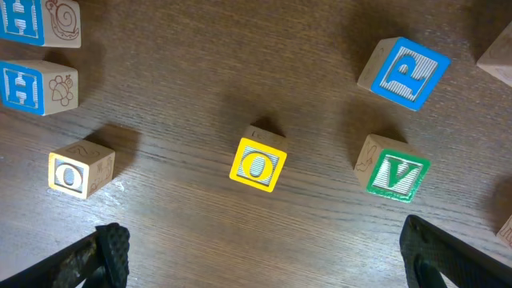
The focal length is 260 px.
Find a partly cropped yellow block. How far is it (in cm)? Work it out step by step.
Pixel: (260, 157)
Endpoints: (250, 185), (269, 132)
Apparent span = √((269 - 250)² + (185 - 132)²) = 56 px
Actual span ≈ 3.8 cm
Distance = focal length · actual span / apparent span = 260 · 3.8 / 56 = 17.6 cm
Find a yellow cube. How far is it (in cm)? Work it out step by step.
Pixel: (81, 162)
Endpoints: (71, 194), (88, 141)
Apparent span = √((88 - 71)² + (194 - 141)²) = 56 px
Actual span ≈ 4.2 cm
Distance = focal length · actual span / apparent span = 260 · 4.2 / 56 = 19.5 cm
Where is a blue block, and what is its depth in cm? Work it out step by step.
Pixel: (22, 91)
Endpoints: (22, 66), (22, 110)
Apparent span = 110 - 66 = 44 px
Actual span ≈ 2.9 cm
Distance = focal length · actual span / apparent span = 260 · 2.9 / 44 = 17.1 cm
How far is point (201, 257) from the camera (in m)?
0.235
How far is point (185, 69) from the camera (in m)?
0.183
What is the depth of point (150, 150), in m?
0.206
